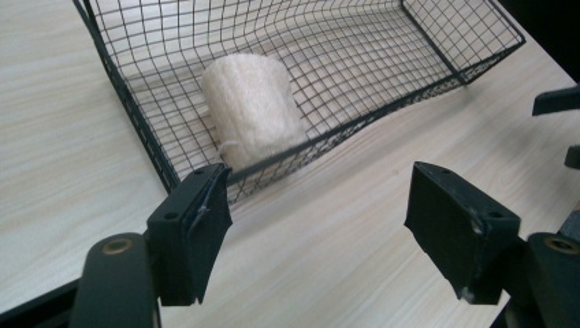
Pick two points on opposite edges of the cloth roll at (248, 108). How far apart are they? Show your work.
True size ≈ 5.9 cm
Edge pixels: (213, 121), (292, 93)
Apparent size = sqrt((292 - 213)^2 + (121 - 93)^2) = 84 px
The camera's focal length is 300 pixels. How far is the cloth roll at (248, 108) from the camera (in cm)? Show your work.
Depth = focal length * true size / apparent size = 300 * 5.9 / 84 = 21.1 cm
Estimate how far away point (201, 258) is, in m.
0.077
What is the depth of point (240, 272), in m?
0.213
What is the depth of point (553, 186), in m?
0.351
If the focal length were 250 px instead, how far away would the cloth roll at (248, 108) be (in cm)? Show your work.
Depth = focal length * true size / apparent size = 250 * 5.9 / 84 = 17.6 cm
